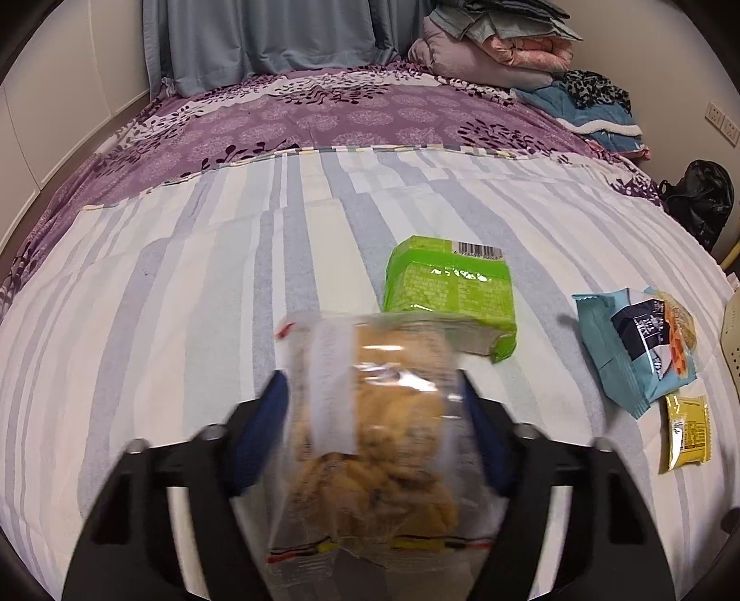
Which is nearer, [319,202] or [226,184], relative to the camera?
[319,202]

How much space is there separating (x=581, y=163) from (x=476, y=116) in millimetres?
297

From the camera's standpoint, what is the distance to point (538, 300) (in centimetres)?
15.4

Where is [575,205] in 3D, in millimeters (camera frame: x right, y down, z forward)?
(235, -108, 252)

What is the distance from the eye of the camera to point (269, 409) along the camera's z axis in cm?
8.8

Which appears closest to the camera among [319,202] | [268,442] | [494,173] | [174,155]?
[268,442]

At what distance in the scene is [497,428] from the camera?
0.076 metres

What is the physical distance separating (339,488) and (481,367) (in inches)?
3.46

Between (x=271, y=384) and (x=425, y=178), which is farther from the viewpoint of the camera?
(x=425, y=178)

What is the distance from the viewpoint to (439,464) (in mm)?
77

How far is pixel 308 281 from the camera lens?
0.168 m

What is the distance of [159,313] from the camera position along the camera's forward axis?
0.152 m

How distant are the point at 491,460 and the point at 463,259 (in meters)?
0.100

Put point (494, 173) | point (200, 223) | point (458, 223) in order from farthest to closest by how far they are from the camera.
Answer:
1. point (494, 173)
2. point (200, 223)
3. point (458, 223)

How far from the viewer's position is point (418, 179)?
0.320 metres

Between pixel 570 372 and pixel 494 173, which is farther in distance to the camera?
pixel 494 173

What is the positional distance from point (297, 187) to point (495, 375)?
0.301m

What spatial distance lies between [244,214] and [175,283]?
140 millimetres

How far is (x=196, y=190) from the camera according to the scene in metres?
0.327

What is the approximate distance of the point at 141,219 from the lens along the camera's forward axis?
288mm

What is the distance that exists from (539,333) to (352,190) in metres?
0.245

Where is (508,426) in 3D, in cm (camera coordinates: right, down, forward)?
(4.3, 3.9, 7.5)

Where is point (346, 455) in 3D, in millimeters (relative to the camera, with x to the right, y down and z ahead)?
(-7, 47, 78)
